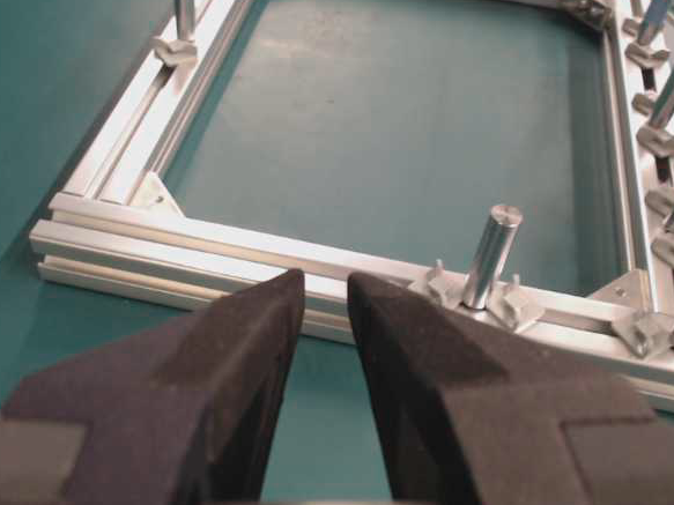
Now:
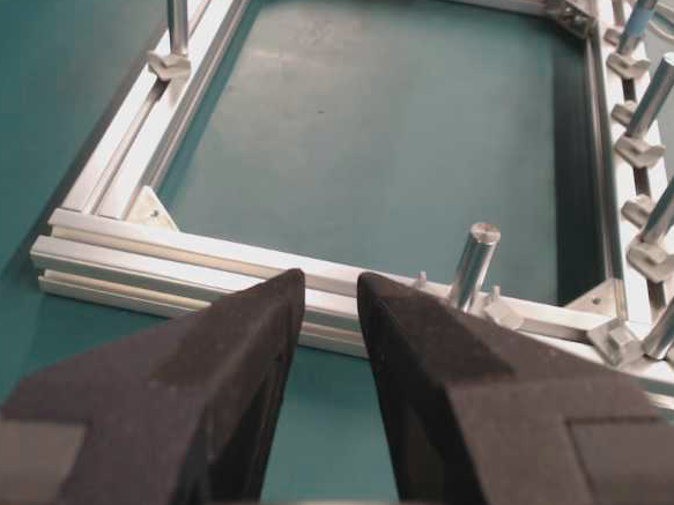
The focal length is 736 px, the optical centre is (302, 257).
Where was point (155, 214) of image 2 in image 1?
[160, 200]
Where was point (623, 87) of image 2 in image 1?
[643, 77]
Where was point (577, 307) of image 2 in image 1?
[600, 298]
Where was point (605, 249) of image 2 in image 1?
[627, 239]
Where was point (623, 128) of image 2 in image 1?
[644, 118]
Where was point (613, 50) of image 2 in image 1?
[631, 40]
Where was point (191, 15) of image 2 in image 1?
[198, 3]
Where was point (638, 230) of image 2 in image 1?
[662, 220]
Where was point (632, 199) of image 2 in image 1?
[655, 188]
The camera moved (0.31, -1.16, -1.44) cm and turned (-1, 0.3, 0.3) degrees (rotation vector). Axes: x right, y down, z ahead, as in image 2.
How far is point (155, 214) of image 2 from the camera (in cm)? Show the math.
Match in image 1: (160, 200)
Lens distortion: small
Without the rotation = (160, 200) rotated by (1, -0.3, -0.3) degrees = (155, 188)
Parallax in y = 188 - 214 = -26 px
Pixels from centre = 188 - 257 = -69 px
Depth = (focal length * move down - pixels from centre * move ahead) / parallax = (736 * (-1.16) - (-69) * (-1.44)) / (-26) = (-853.76 - 99.36) / (-26) = -953.12 / (-26) = 36.7 cm
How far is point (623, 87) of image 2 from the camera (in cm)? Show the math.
Match in image 1: (643, 77)
Lens distortion: small
Without the rotation = (643, 77) rotated by (1, -0.3, -0.3) degrees = (639, 62)
Parallax in y = 62 - 87 = -25 px
Pixels from centre = 62 - 257 = -195 px
Depth = (focal length * move down - pixels from centre * move ahead) / parallax = (736 * (-1.16) - (-195) * (-1.44)) / (-25) = (-853.76 - 280.8) / (-25) = -1134.56 / (-25) = 45.4 cm
